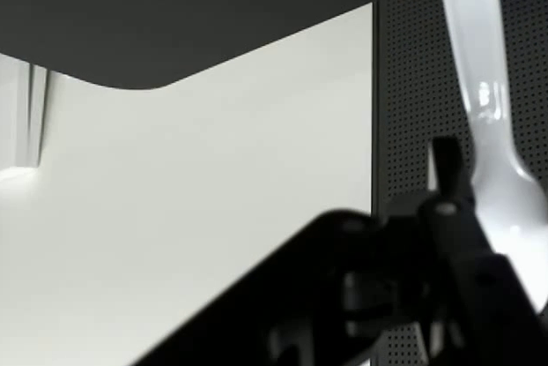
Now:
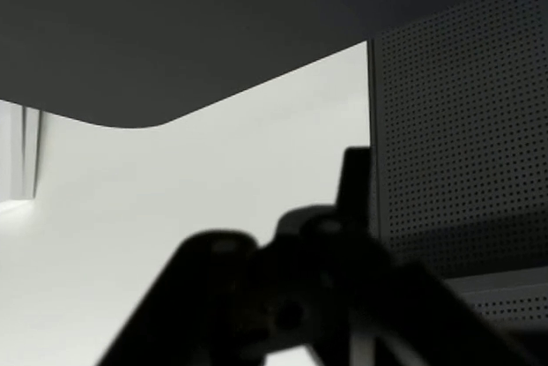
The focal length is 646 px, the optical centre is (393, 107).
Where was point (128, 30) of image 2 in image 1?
out of view
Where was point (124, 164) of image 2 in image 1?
[128, 135]
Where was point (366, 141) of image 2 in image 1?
[367, 118]
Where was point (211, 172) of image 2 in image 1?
[212, 145]
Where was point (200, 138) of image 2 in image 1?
[203, 110]
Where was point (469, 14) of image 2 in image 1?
out of view
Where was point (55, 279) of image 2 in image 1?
[56, 246]
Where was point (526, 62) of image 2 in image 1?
[530, 42]
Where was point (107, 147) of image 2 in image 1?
[111, 118]
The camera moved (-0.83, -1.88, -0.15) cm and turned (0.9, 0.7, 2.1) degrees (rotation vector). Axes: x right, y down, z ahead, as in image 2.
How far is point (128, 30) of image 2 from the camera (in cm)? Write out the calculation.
Match in image 1: out of view, so can't triangulate
Depth by eye ≈ 47.4 cm
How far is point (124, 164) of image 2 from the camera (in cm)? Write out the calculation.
Match in image 1: (128, 135)
Lens distortion: small
With the camera's turn undone = (128, 135) rotated by (-0.9, -0.7, -2.1) degrees = (120, 155)
Shift in y = 155 - 164 = -9 px, too small to triangulate
Depth by eye ≈ 140.1 cm
